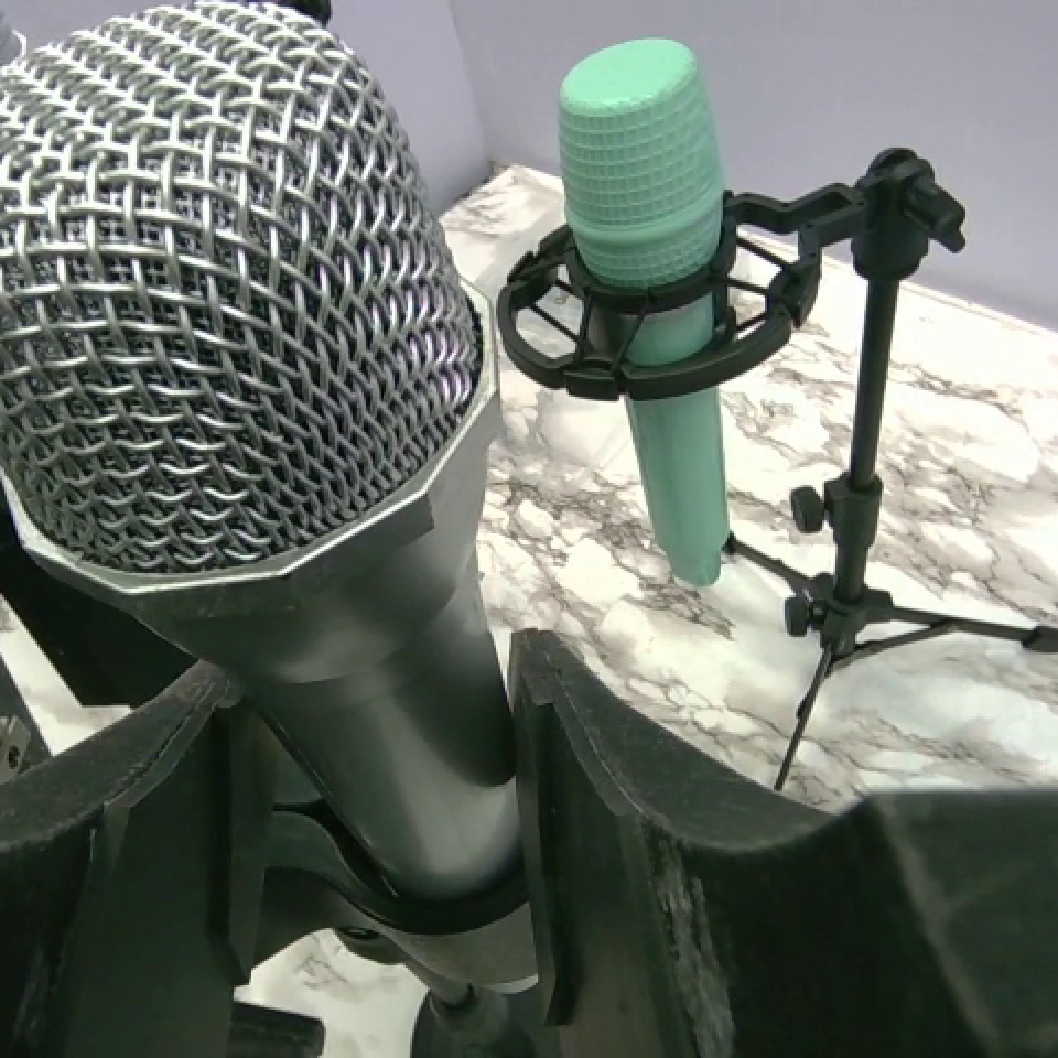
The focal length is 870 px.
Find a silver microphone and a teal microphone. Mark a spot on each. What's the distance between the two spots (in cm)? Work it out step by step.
Silver microphone: at (203, 329), depth ≈ 7.0 cm
Teal microphone: at (640, 164), depth ≈ 22.6 cm
Difference across the image ≈ 10.9 cm
Depth difference = 22.6 − 7.0 = 15.6 cm
Total distance = √(difference across the image² + depth difference²) = √(10.9² + 15.6²) = 19.0 cm
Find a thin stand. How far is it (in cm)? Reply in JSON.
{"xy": [909, 210], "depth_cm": 26.4}
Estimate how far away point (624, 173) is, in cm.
22.9
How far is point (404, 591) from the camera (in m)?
0.090
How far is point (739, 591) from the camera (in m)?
0.542
